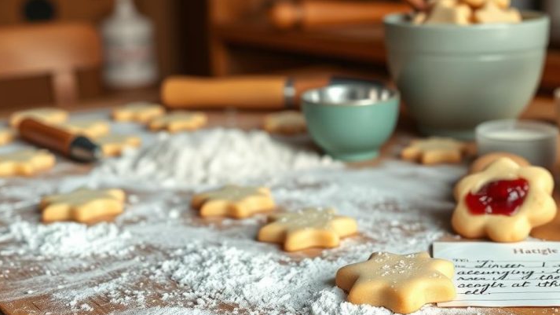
the white flour pile near <210, 159> or the wooden handle tool near <243, 91> in front: The white flour pile.
the wooden handle tool near <243, 91> distance from the white flour pile near <210, 159>: 0.188m.
